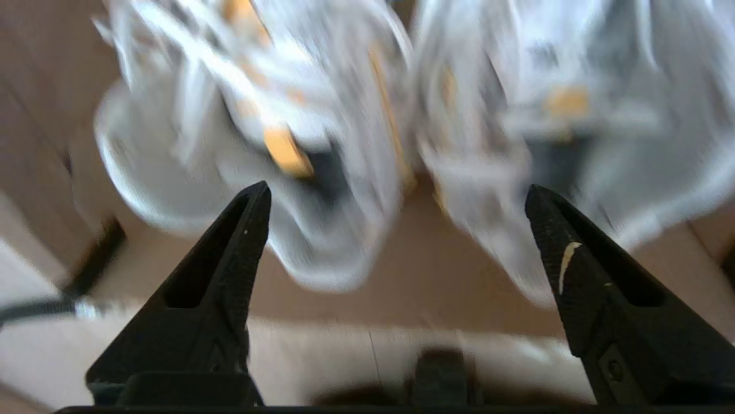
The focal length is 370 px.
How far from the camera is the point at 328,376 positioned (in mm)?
493

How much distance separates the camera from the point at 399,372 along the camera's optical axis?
440 mm

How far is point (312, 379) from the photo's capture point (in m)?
0.510

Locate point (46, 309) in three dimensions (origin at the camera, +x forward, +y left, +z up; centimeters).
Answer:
(46.9, 41.2, -12.9)

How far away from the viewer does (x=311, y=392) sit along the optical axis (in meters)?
0.545

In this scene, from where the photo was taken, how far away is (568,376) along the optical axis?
385 millimetres

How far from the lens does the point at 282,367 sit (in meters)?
0.503

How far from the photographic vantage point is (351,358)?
17.60 inches

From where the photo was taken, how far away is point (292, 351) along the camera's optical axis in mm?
458

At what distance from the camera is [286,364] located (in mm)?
494
